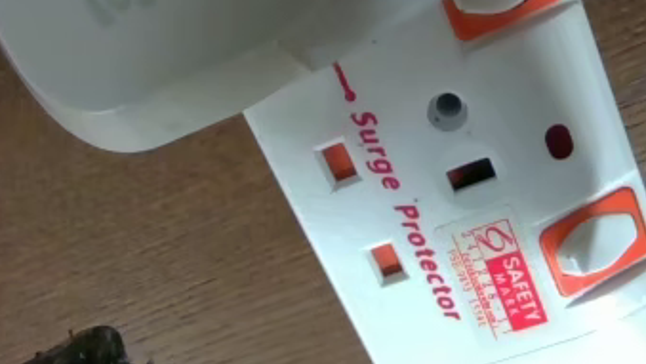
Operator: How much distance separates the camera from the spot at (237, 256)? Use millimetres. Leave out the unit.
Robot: 161
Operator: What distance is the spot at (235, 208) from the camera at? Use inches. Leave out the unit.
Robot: 6.2
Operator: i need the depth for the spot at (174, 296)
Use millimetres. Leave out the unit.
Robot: 169
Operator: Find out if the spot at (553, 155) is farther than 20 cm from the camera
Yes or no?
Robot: no
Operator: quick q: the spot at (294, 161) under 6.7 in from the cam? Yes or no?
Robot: yes
